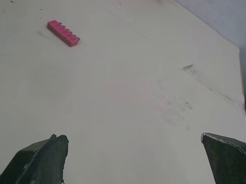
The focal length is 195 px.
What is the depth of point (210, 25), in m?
0.703
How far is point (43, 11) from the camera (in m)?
0.280
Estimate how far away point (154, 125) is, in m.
0.237
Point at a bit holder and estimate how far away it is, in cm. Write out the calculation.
Position in the image: (62, 32)
Edges: (49, 21), (76, 44)
Size in pixels = sqrt((76 - 49)^2 + (44 - 21)^2) = 35 px
True size ≈ 4.9 cm
Distance = focal length * true size / size in pixels = 195 * 4.9 / 35 = 27.3 cm
